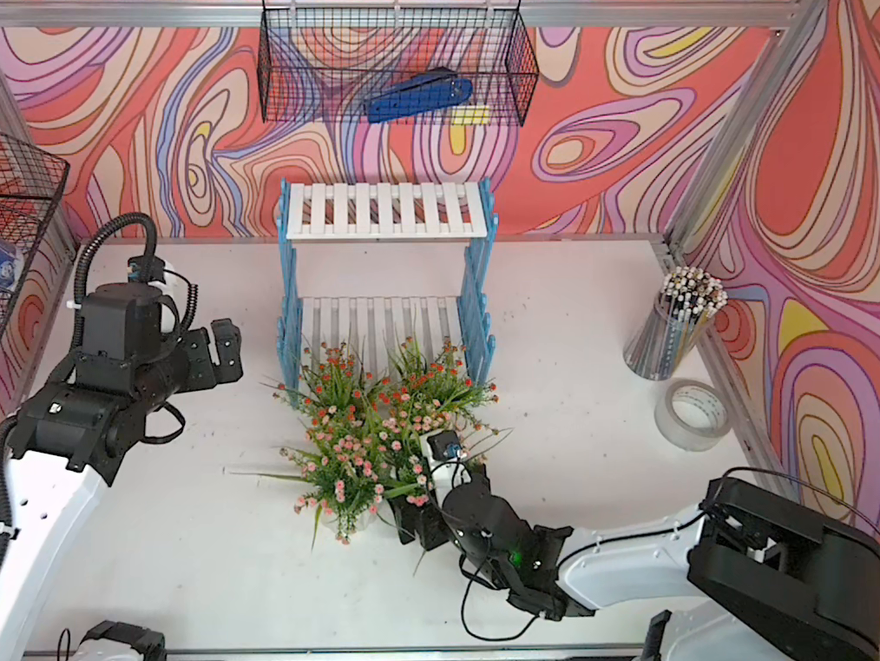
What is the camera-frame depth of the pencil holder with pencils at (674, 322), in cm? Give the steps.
Actual size: about 18.6 cm
Opposite edges: (641, 371), (707, 274)
Size in pixels = sqrt((707 - 641)^2 + (371 - 274)^2) = 117 px
Focal length: about 640 px
Distance = focal length * actual size / size in pixels = 640 * 18.6 / 117 = 101.7 cm
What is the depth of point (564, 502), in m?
0.90
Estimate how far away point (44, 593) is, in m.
0.45
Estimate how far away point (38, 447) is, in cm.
48.2
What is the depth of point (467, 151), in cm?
112.7
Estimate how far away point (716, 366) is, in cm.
107.2
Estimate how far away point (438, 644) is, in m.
0.79
